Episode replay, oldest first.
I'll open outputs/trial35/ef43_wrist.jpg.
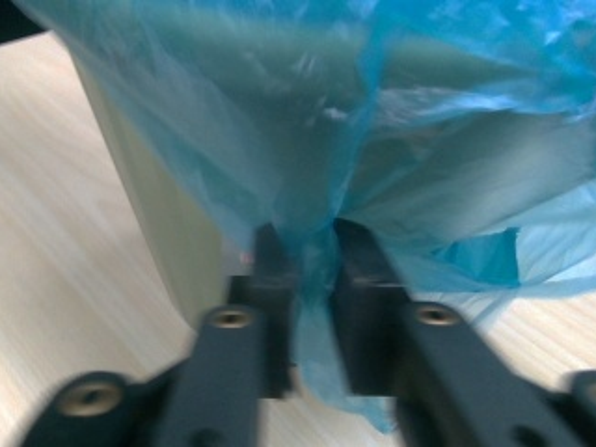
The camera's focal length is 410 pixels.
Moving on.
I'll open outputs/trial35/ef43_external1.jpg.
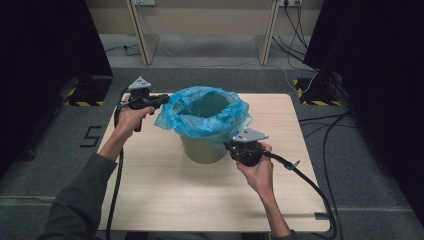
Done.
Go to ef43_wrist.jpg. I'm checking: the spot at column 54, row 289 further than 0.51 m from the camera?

no

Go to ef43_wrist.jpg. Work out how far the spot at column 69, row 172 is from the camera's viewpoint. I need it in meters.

0.317 m

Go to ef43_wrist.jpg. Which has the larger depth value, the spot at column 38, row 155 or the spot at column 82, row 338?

the spot at column 38, row 155

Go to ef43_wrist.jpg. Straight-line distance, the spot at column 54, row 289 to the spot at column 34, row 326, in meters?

0.026 m

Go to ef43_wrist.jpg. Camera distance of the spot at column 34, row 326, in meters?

0.231 m

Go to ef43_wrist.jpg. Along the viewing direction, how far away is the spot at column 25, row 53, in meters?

0.425 m

